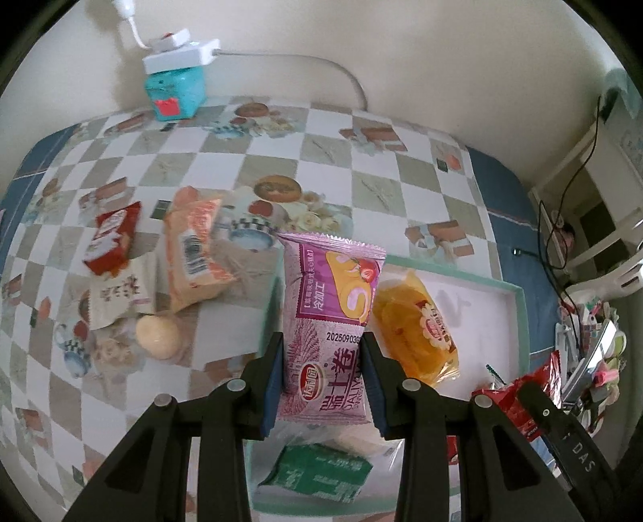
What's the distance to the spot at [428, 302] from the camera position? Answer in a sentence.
In this image, the depth of the spot at [428, 302] is roughly 18.6 cm.
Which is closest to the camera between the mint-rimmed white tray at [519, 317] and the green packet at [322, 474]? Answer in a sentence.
Comparing the mint-rimmed white tray at [519, 317] and the green packet at [322, 474], the smaller distance from the camera belongs to the green packet.
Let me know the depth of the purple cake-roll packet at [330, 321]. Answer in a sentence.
The camera sees the purple cake-roll packet at [330, 321] at a depth of 10.2 cm.
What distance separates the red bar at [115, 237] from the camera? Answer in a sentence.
The depth of the red bar at [115, 237] is 16.6 cm.
